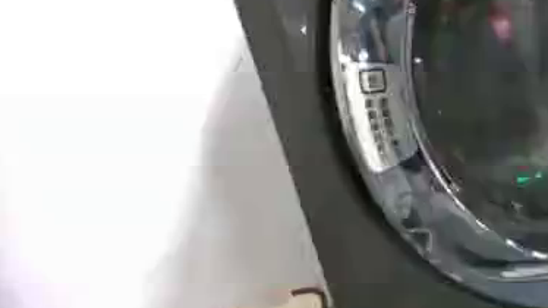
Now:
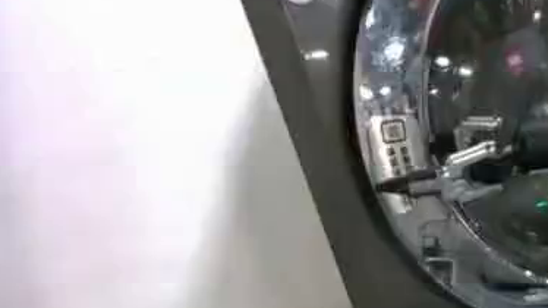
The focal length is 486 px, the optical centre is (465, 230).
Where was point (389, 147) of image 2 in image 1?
[367, 98]
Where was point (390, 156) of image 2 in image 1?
[368, 108]
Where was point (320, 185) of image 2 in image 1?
[292, 140]
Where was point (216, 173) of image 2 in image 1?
[188, 137]
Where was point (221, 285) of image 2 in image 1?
[191, 254]
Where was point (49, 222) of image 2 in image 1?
[3, 178]
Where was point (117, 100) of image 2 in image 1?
[82, 53]
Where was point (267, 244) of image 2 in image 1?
[240, 213]
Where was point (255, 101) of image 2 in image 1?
[232, 64]
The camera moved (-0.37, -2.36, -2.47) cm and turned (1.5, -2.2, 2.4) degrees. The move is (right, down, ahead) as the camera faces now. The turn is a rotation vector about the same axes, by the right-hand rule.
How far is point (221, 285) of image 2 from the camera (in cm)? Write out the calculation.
Same point in image 1: (191, 254)
Lens distortion: small
Without the rotation = (191, 254) rotated by (-1.5, 2.2, -2.4) degrees = (216, 277)
Shift in y = 277 - 285 = -8 px, too small to triangulate
Depth: about 119.9 cm
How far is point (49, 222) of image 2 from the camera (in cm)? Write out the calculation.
Same point in image 1: (3, 178)
Lens distortion: too large to triangulate
Depth: about 108.0 cm
